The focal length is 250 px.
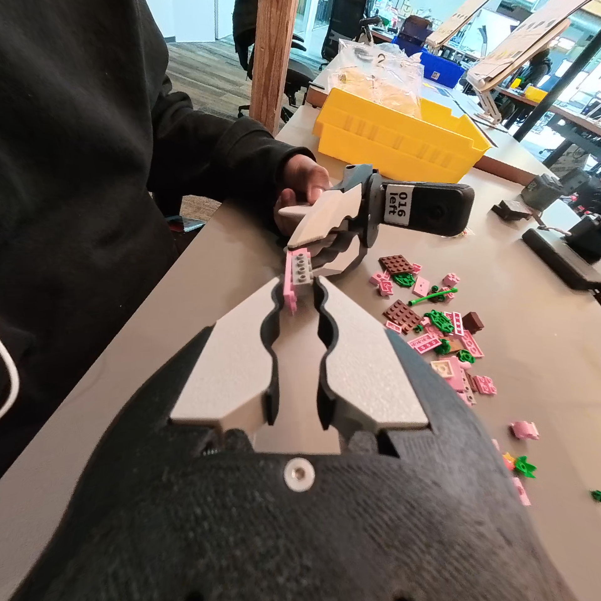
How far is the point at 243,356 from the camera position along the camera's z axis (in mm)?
82

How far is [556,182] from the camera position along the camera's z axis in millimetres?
572

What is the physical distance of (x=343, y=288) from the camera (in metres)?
0.28

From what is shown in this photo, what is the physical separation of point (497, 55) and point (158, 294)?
1467 millimetres

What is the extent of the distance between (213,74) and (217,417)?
4038 millimetres

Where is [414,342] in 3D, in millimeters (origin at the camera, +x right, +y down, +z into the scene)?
(110, 41, 244)

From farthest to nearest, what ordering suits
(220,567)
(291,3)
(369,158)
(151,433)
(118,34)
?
(291,3) → (369,158) → (118,34) → (151,433) → (220,567)

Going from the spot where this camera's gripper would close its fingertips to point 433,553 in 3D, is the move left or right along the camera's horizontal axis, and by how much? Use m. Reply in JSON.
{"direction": "right", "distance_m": 0.021}

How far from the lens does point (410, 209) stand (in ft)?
0.83

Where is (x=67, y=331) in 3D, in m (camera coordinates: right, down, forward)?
(-0.150, 0.020, 0.163)

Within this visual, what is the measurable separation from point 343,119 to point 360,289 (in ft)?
1.08

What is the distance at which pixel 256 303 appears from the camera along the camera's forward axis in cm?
10.8

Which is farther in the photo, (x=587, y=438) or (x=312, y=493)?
(x=587, y=438)

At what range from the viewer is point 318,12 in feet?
14.50

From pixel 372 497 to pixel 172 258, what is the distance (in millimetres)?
270

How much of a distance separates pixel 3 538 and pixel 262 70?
2060 mm

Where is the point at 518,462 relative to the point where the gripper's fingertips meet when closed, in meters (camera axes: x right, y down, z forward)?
(0.170, 0.140, 0.044)

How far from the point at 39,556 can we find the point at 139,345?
0.11 meters

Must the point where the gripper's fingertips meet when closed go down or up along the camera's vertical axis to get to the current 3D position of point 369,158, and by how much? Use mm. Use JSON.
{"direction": "up", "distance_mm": 250}

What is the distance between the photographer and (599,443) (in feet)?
0.76

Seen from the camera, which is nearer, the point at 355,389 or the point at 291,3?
the point at 355,389

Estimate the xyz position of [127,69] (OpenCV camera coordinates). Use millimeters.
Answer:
(-128, -172, 187)

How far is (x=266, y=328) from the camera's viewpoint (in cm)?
9.7

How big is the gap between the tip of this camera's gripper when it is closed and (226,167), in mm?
215

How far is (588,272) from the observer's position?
0.40 meters

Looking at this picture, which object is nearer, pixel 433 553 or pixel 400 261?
pixel 433 553

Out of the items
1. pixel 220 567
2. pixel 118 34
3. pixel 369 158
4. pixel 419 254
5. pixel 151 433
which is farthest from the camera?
pixel 369 158
